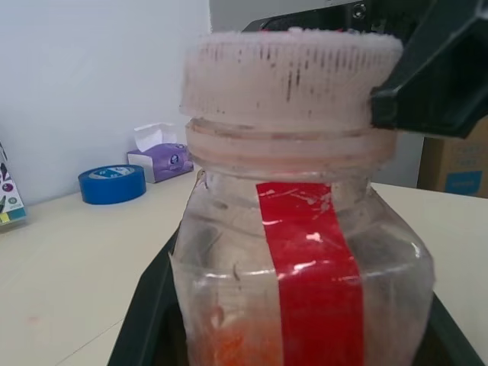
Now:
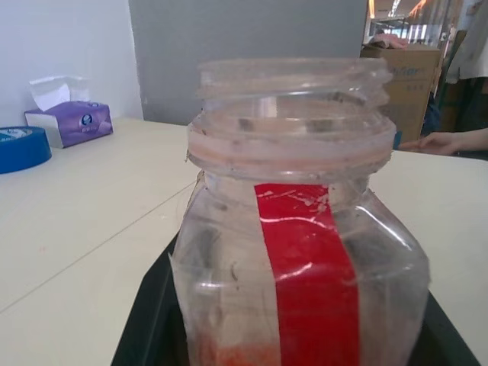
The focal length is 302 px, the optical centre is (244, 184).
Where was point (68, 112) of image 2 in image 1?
[160, 153]
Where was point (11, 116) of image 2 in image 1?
[116, 155]
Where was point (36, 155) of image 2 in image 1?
[135, 189]
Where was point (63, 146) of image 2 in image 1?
[155, 181]
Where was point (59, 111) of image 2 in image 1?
[153, 152]
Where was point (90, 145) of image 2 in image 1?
[176, 181]
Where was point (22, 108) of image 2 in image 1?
[126, 149]
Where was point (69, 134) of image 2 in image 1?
[160, 171]
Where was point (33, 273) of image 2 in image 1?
hidden
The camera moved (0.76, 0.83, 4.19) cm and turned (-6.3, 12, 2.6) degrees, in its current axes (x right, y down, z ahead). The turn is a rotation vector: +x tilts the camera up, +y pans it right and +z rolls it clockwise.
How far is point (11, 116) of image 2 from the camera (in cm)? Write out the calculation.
Match in image 1: (116, 155)
Lens distortion: too large to triangulate
Estimated depth ≈ 54.9 cm
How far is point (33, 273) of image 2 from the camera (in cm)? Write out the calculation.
Match in image 1: hidden, so can't triangulate
Estimated depth ≈ 24.8 cm
